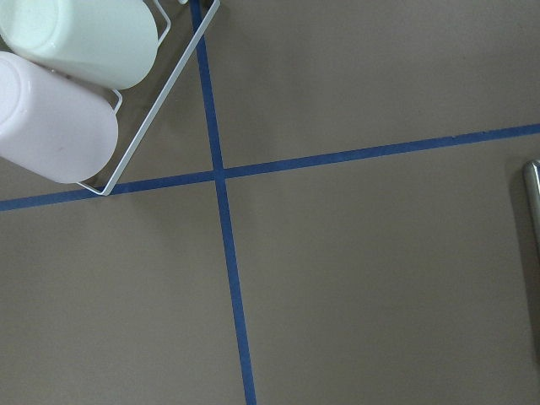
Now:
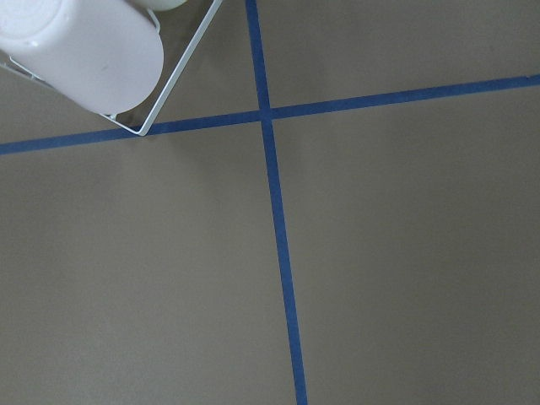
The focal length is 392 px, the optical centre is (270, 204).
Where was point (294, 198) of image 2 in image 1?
[247, 250]
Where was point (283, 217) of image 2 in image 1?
[236, 268]
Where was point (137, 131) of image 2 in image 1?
[101, 191]
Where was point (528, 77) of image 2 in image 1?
[454, 137]
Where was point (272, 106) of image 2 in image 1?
[225, 167]
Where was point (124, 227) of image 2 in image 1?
[87, 280]
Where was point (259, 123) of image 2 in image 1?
[213, 182]
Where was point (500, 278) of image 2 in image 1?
[440, 321]
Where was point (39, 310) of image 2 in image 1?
[4, 362]
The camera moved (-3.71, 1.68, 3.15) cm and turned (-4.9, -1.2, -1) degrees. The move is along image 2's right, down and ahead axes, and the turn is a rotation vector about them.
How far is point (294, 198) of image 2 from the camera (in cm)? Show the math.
Match in image 1: (247, 250)
Lens distortion: small
Corrected for the turn = (247, 250) rotated by (4.9, 1.2, 1) degrees = (255, 216)
Disparity in x = 255 − 294 = -39 px
Pixels from centre = 255 − 270 = -15 px
Depth = (focal length × move right − pixels from centre × move ahead) ÷ disparity = (392 × (-3.71) − (-15) × 3.15) ÷ (-39) = (-1454.32 − (-47.25)) ÷ (-39) = -1407.07 ÷ (-39) = 36.1 cm
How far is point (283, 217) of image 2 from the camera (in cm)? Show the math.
Match in image 1: (236, 268)
Lens distortion: small
Corrected for the turn = (236, 268) rotated by (4.9, 1.2, 1) degrees = (244, 233)
Disparity in x = 244 − 283 = -39 px
Pixels from centre = 244 − 270 = -26 px
Depth = (focal length × move right − pixels from centre × move ahead) ÷ disparity = (392 × (-3.71) − (-26) × 3.15) ÷ (-39) = (-1454.32 − (-81.9)) ÷ (-39) = -1372.42 ÷ (-39) = 35.2 cm
